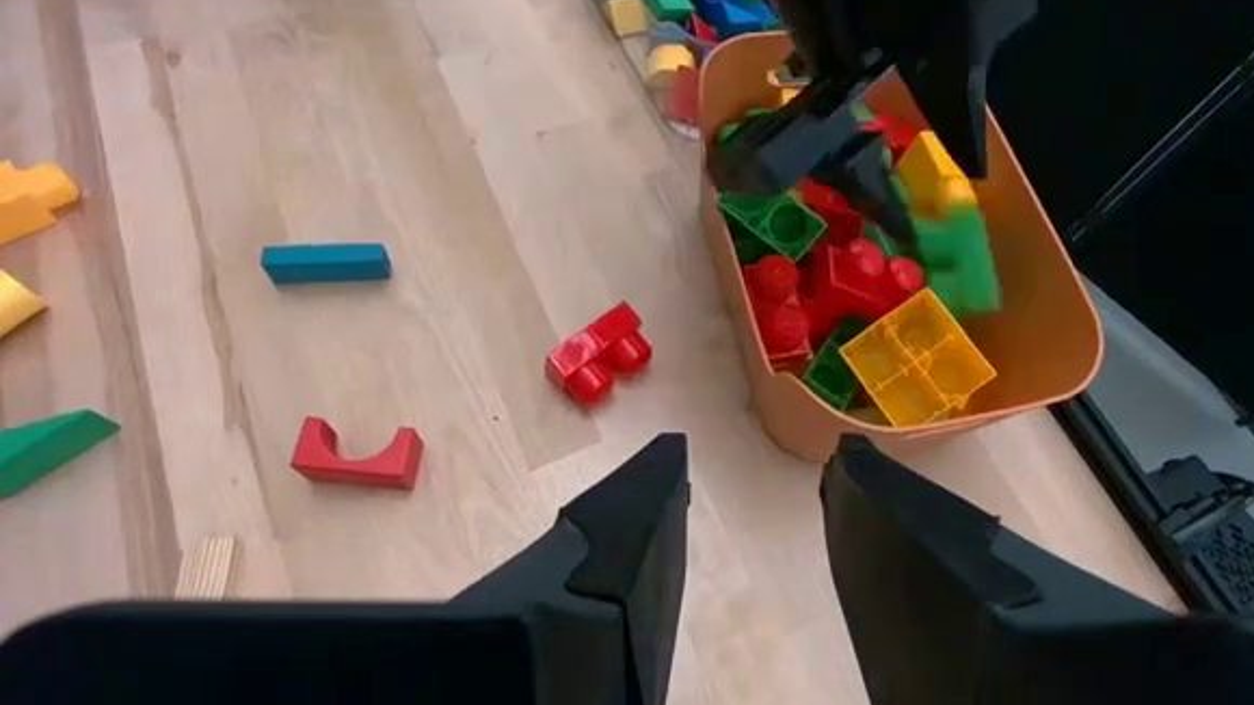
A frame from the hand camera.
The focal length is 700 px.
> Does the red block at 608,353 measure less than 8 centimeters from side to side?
yes
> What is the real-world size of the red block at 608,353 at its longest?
5.9 centimeters
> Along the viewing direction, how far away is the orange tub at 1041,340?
42.9 centimeters
